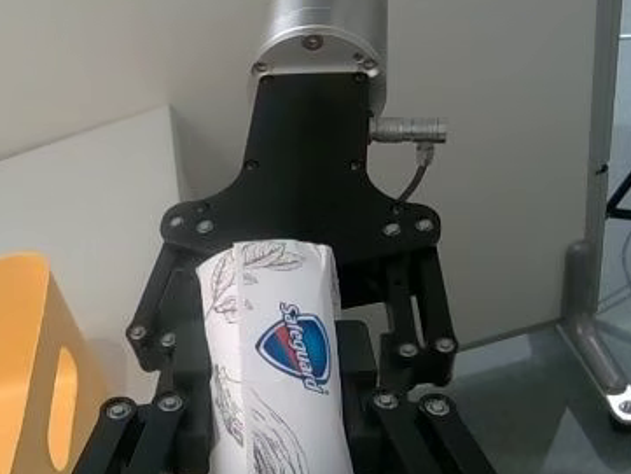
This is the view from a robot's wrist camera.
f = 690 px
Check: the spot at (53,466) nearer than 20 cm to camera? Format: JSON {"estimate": false}
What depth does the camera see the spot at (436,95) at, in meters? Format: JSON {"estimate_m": 0.972}
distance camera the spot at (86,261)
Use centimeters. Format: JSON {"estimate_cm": 62.8}
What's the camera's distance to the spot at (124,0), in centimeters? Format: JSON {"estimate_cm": 75.0}
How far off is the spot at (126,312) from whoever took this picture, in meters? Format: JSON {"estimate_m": 0.562}
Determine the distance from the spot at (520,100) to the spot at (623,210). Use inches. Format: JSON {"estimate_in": 26.9}
